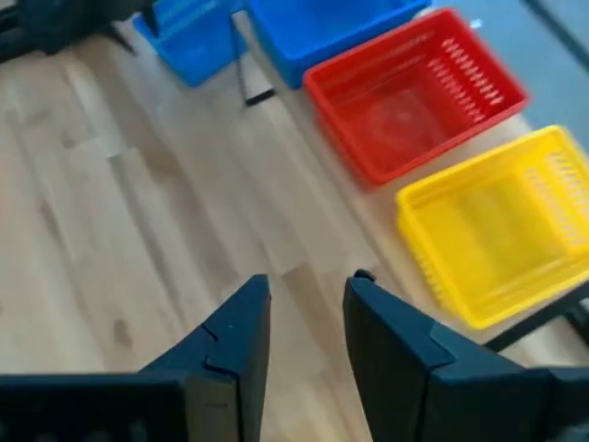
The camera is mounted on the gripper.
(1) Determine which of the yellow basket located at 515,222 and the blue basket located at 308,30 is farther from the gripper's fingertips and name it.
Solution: blue basket
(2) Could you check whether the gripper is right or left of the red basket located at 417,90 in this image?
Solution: left
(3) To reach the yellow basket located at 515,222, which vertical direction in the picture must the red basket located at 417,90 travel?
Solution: down
